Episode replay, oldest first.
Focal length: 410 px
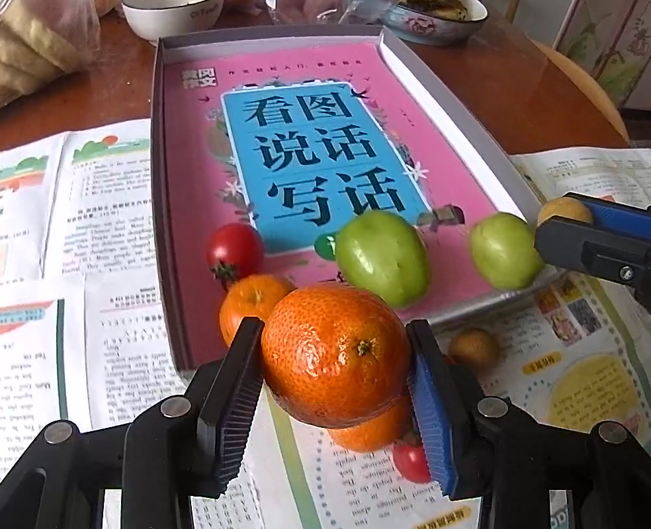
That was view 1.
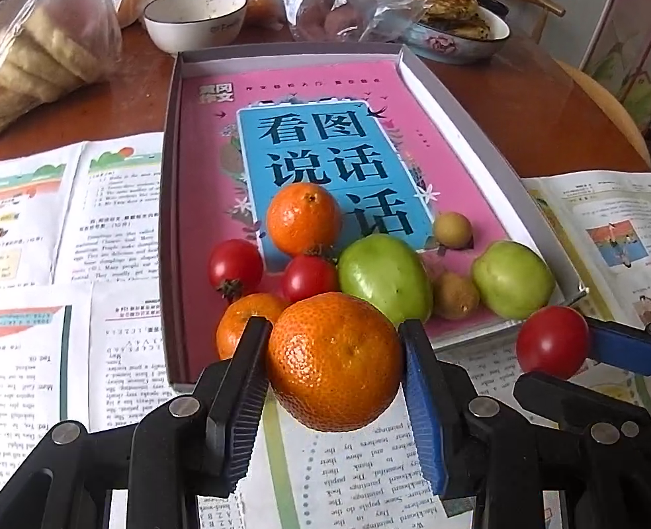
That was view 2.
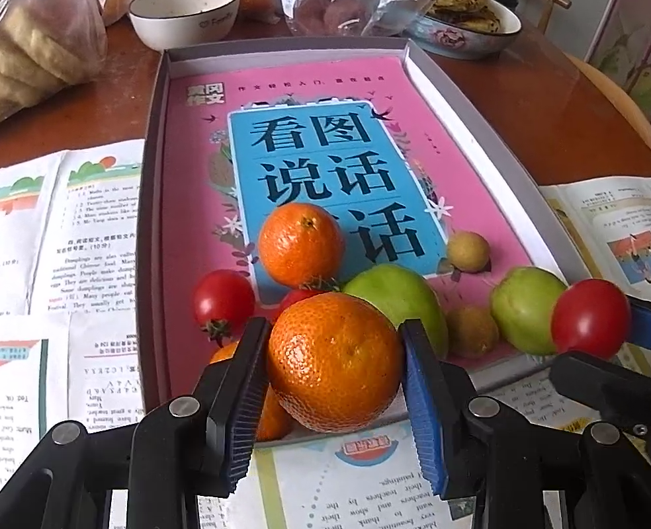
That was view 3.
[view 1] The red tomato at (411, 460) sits 161 millimetres from the camera.
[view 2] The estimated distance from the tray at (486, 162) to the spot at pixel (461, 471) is 261 millimetres.
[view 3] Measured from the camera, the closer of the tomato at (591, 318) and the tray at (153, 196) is the tomato.
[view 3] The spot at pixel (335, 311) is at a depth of 107 millimetres.
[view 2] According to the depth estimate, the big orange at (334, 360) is 100 millimetres from the camera.
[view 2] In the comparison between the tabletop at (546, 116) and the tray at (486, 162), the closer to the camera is the tray.
